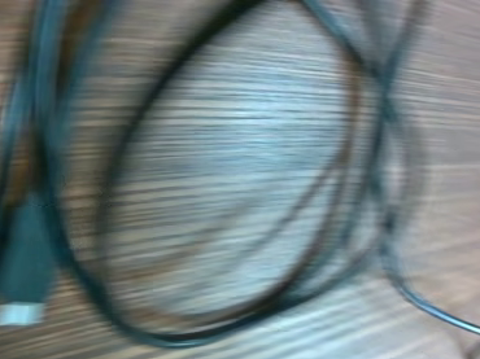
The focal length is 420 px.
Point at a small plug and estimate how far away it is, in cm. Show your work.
Position in the image: (26, 276)
Endpoints: (12, 325), (42, 212)
Size in the image = sqrt((42 - 12)^2 + (325 - 212)^2) = 117 px
Physical size ≈ 2.8 cm
Depth = focal length * physical size / size in the image = 420 * 2.8 / 117 = 10.1 cm
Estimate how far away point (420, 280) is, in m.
0.19
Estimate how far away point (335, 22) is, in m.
0.12
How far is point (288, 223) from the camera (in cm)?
13.8
